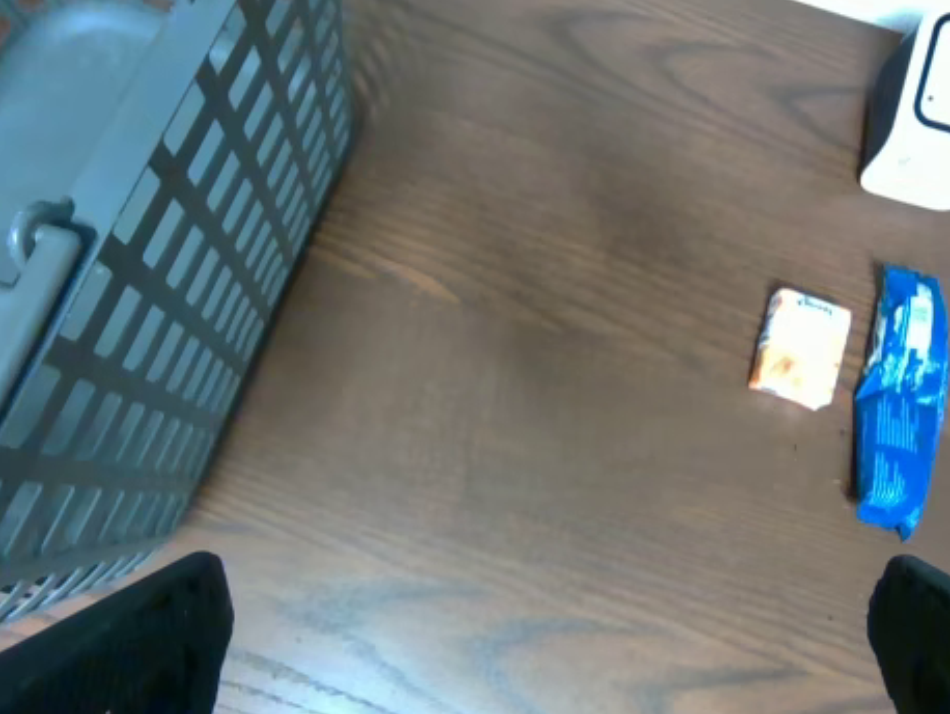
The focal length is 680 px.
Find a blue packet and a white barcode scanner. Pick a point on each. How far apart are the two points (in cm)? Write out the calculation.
Blue packet: pixel (907, 366), depth ≈ 47.3 cm
White barcode scanner: pixel (944, 104), depth ≈ 48.3 cm
Offset in the image plane ≈ 19.2 cm
Depth offset = 48.3 − 47.3 = 1.0 cm
Total distance = √(offset in the image plane² + depth offset²) = √(19.2² + 1.0²) = 19.2 cm
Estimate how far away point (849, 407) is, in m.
0.49
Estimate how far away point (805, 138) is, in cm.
54.7
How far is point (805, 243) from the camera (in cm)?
52.2
